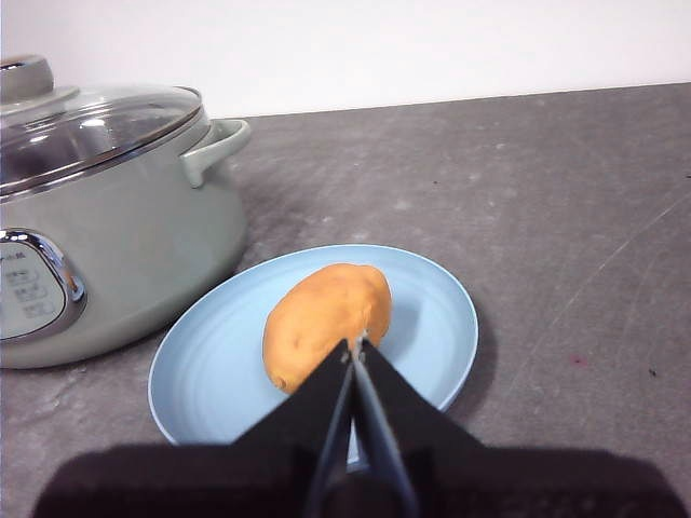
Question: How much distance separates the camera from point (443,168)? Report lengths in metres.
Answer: 0.542 metres

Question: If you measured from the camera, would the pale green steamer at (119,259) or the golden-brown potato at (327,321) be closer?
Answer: the golden-brown potato

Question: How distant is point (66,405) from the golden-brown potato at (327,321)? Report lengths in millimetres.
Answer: 191 millimetres

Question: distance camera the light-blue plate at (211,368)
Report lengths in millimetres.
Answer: 316 millimetres

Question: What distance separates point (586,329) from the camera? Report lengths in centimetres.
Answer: 29.8 centimetres

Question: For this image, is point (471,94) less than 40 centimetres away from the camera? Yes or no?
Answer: no

